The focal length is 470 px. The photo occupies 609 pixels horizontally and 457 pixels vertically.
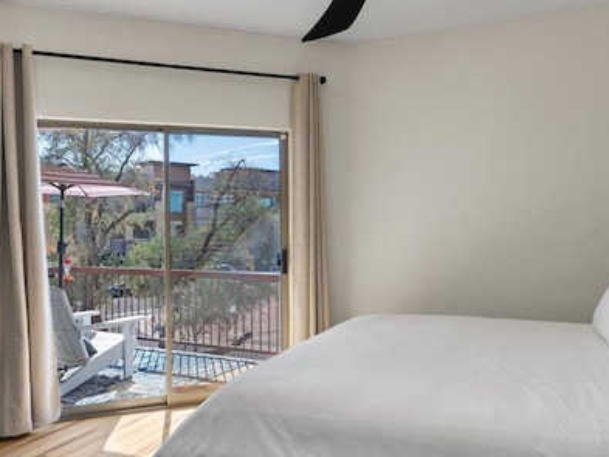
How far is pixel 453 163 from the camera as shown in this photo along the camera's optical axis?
3289mm

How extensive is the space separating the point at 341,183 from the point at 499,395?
2.29 meters

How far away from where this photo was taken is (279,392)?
1.53 m

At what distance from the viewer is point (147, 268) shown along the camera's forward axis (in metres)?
3.50

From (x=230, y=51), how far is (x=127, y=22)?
688 mm

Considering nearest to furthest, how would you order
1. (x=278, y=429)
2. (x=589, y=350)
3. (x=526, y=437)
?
1. (x=526, y=437)
2. (x=278, y=429)
3. (x=589, y=350)

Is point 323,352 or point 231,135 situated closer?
point 323,352

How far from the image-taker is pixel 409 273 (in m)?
3.41

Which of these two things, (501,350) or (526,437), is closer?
(526,437)

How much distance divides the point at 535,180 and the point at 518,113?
458 mm

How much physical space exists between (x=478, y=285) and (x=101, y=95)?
282 centimetres

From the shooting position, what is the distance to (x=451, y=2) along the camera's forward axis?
115 inches

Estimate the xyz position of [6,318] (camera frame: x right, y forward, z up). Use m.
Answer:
(-1.80, 2.86, -0.54)

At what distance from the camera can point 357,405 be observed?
143 cm

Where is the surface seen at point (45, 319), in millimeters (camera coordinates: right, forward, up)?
(-1589, 2907, -563)

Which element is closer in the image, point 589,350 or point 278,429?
point 278,429

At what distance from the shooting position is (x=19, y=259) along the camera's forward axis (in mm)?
2815

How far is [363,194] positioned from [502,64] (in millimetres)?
1286

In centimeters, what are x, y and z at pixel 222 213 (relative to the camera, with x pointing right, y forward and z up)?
(-60, 345, 11)

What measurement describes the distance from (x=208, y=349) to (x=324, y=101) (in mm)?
2033

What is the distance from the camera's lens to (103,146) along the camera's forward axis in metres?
3.46

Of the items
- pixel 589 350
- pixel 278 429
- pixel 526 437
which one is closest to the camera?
pixel 526 437

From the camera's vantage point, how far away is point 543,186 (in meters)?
3.07
